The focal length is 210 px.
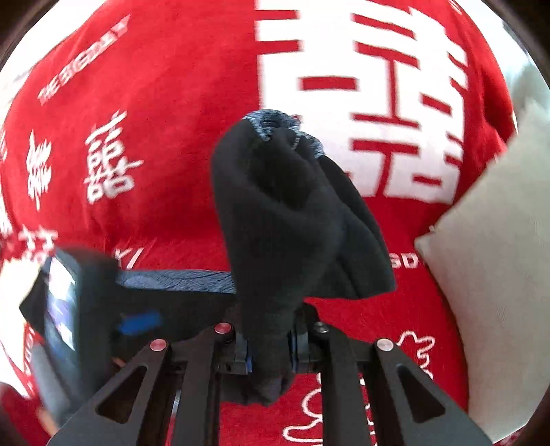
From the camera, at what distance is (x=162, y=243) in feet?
1.161

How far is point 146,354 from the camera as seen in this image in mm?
56

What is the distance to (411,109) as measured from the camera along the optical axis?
0.202 metres

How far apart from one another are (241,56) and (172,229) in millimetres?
293

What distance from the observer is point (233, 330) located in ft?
0.258

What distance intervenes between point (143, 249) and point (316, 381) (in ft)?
1.188

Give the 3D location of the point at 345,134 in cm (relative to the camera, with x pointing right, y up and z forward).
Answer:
(9.3, 12.4, 23.0)

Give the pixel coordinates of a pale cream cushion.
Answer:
[498, 257]

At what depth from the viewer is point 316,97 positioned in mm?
209

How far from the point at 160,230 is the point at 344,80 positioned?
368 millimetres

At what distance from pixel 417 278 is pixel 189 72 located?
0.428 meters

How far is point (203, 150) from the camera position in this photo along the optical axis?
24.5cm

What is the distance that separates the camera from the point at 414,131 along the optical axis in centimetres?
21.8

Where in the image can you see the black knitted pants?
(292, 219)

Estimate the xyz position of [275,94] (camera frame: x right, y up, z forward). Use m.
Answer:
(0.006, 0.166, 0.211)

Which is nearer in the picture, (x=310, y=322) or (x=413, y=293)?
(x=310, y=322)

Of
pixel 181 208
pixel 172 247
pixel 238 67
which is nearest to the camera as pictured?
pixel 238 67

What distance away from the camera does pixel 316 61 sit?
18.7 centimetres

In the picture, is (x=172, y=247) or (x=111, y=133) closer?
(x=111, y=133)
